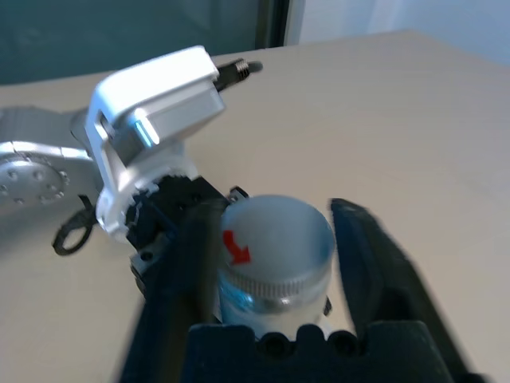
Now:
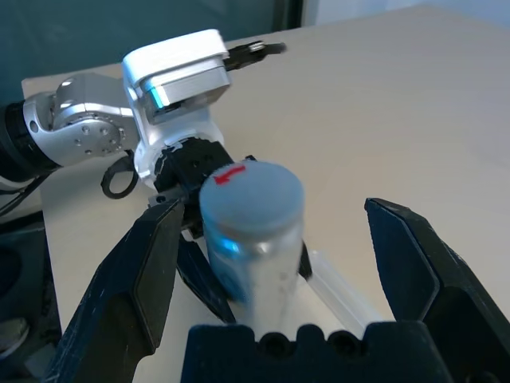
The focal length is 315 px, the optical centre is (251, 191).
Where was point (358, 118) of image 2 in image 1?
[346, 145]
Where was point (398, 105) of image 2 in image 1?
[386, 132]
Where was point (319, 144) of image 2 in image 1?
[305, 173]
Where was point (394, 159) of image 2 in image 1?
[385, 192]
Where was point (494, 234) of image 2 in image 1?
[495, 282]
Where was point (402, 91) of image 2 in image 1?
[390, 116]
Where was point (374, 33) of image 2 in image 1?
[359, 54]
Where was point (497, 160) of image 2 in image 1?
[490, 195]
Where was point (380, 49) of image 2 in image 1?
[366, 70]
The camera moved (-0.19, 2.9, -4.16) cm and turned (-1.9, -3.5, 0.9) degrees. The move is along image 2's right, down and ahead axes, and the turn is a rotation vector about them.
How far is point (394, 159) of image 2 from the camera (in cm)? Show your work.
Match in image 1: (385, 192)
Lens distortion: small
Without the rotation = (385, 192) rotated by (1.9, 3.5, -0.9) degrees = (408, 179)
Disparity in y = 179 - 159 = 20 px
Pixels from centre = 179 - 191 = -12 px
Depth = (focal length * move down - pixels from centre * move ahead) / disparity = (315 * 2.9 - (-12) * (-4.16)) / 20 = (913.5 - 49.92) / 20 = 863.58 / 20 = 43.2 cm
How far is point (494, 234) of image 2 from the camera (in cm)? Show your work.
Match in image 1: (495, 282)
Lens distortion: small
Without the rotation = (495, 282) rotated by (1.9, 3.5, -0.9) degrees = (526, 271)
Disparity in y = 271 - 234 = 37 px
Pixels from centre = 271 - 191 = 80 px
Depth = (focal length * move down - pixels from centre * move ahead) / disparity = (315 * 2.9 - 80 * (-4.16)) / 37 = (913.5 - (-332.8)) / 37 = 1246.3 / 37 = 33.7 cm
